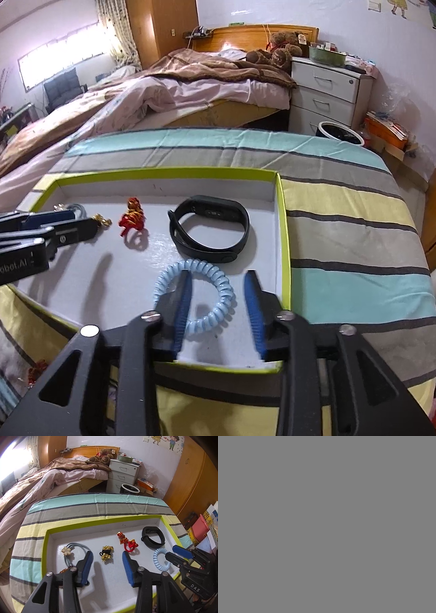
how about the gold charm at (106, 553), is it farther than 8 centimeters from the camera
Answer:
yes
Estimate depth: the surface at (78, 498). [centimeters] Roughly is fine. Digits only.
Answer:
24
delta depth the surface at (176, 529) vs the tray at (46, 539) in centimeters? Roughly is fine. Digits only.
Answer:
11
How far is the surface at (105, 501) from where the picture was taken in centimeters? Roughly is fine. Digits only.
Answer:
24
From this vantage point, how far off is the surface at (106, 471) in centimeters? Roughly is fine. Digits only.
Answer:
93
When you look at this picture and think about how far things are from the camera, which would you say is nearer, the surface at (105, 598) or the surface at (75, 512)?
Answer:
surface at (105, 598)
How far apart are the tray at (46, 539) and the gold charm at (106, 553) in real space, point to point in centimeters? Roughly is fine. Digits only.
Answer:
11
